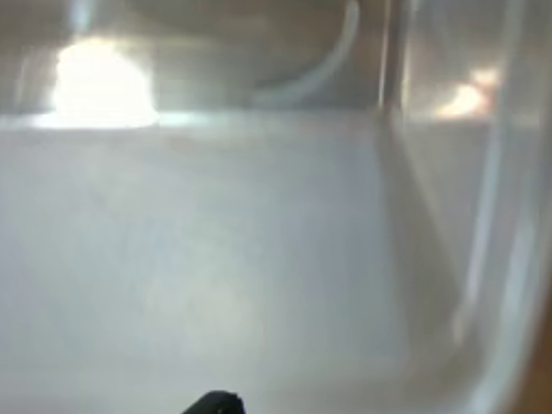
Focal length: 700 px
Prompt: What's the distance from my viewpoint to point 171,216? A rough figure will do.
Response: 21 centimeters.

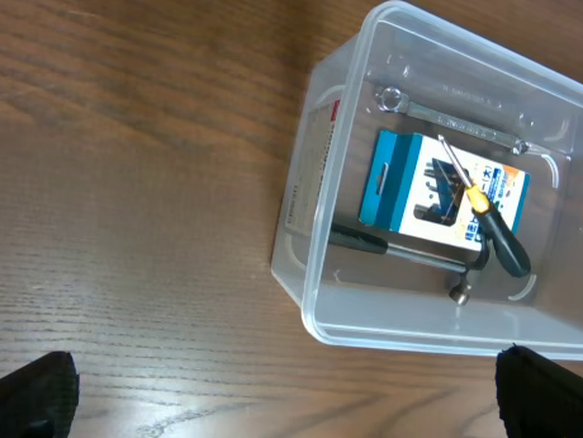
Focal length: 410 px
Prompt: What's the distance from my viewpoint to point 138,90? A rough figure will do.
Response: 26 centimeters.

